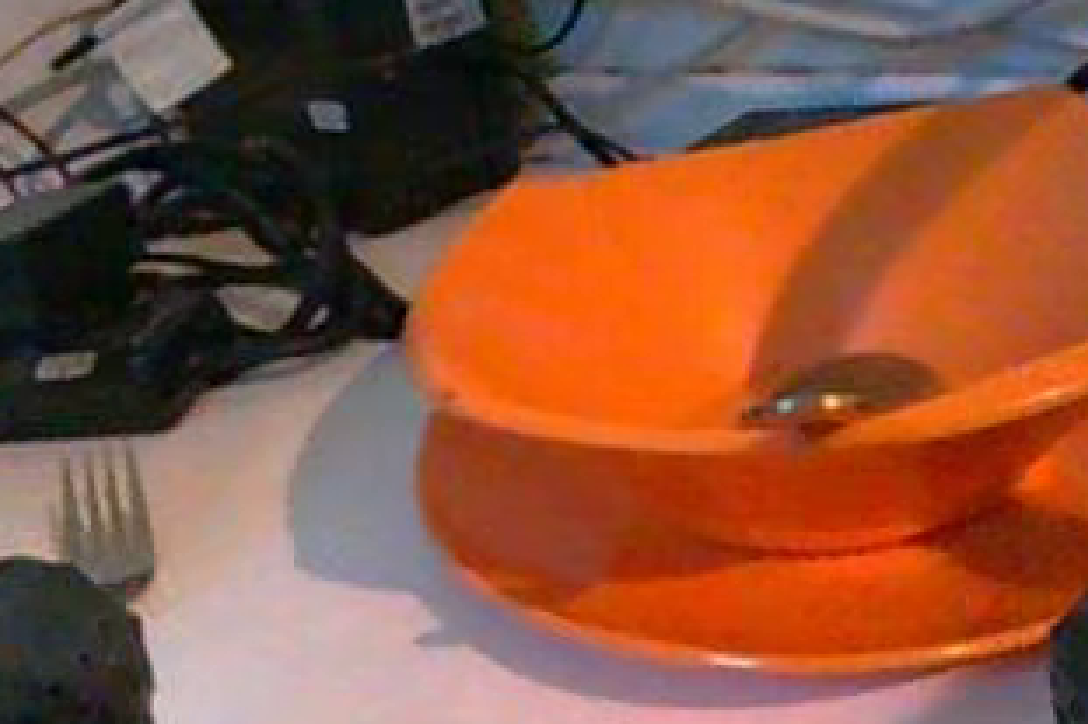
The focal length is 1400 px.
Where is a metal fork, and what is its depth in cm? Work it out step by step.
Position in the image: (103, 522)
Edges: (56, 541), (147, 518)
Apparent size = sqrt((147 - 56)**2 + (541 - 518)**2) = 94 px
Physical size ~ 2.7 cm
Depth = focal length * physical size / apparent size = 1400 * 2.7 / 94 = 40.2 cm
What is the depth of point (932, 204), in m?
0.369
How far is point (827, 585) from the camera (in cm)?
29.3
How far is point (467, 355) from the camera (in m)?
0.332
